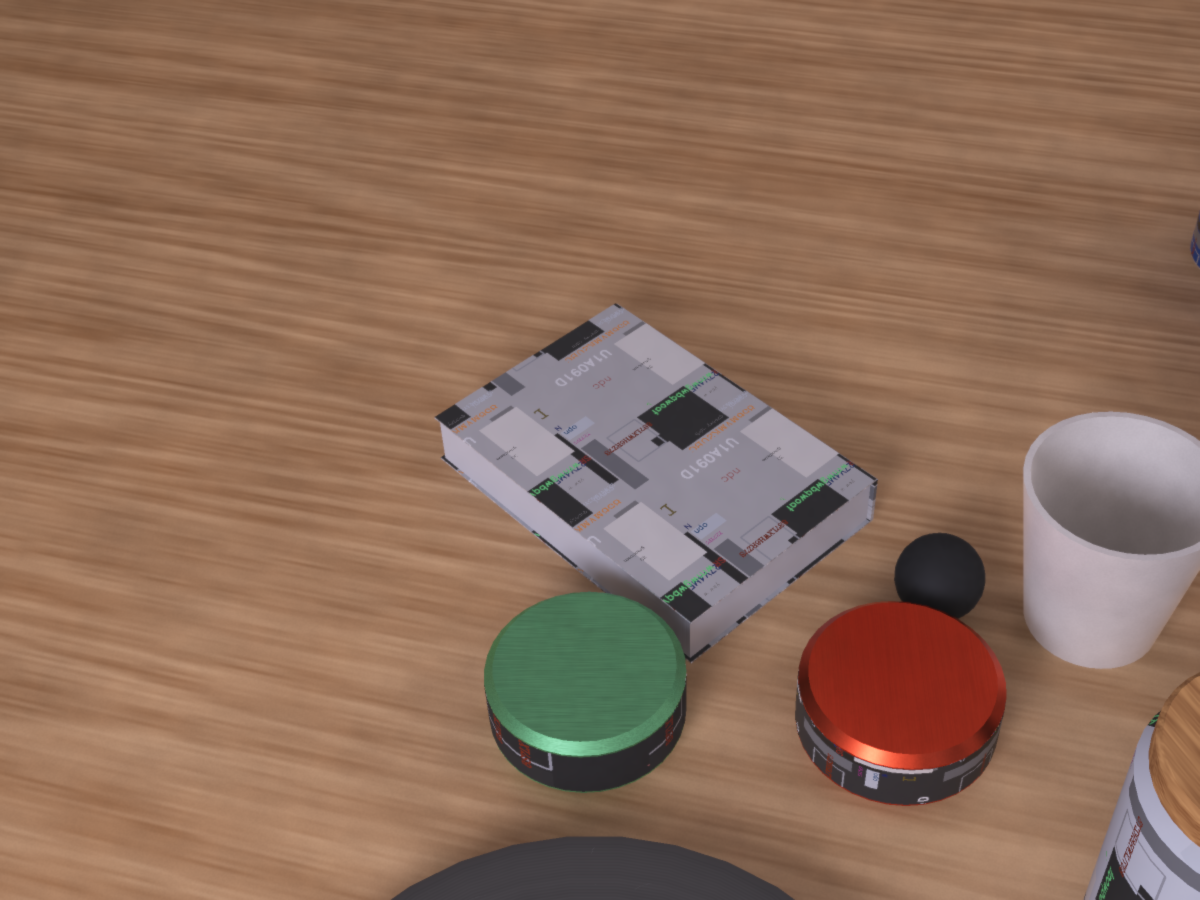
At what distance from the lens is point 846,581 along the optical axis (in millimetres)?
742

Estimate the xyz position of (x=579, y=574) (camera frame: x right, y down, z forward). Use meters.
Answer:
(-0.010, 0.058, 0.751)

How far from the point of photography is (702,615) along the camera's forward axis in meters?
0.70

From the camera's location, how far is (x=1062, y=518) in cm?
71.8

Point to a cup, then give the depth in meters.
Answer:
[1115, 508], 0.715 meters

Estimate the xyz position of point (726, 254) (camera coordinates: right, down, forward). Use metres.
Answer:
(0.072, -0.111, 0.914)

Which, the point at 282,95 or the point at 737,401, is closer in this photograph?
the point at 737,401

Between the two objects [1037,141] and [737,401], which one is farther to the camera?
[1037,141]

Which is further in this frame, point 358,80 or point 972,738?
point 358,80

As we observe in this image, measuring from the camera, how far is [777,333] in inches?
34.04

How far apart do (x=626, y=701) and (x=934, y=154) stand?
0.47 m

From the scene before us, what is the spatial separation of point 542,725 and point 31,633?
25.6 centimetres

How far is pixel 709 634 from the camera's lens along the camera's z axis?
0.71 metres

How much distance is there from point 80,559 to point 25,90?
0.43 m

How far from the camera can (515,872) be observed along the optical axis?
624 mm

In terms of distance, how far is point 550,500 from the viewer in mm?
745

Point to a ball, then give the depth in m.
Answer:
[940, 574], 0.696 m

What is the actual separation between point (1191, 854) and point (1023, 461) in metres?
0.32

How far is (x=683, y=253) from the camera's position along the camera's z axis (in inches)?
36.06
